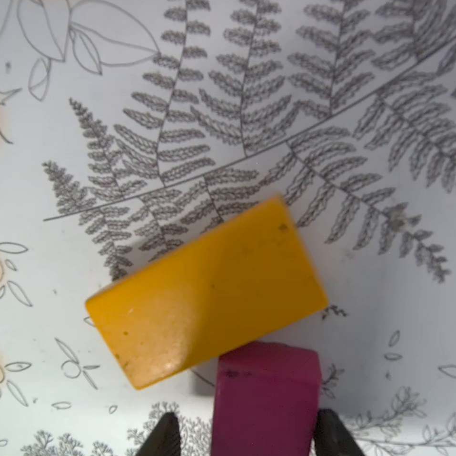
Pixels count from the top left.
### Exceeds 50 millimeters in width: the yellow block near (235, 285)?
No

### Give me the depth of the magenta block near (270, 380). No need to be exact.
The z-distance from the camera to the magenta block near (270, 380) is 86 millimeters.

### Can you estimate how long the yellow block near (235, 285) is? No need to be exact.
The real-world length of the yellow block near (235, 285) comes to approximately 60 millimeters.

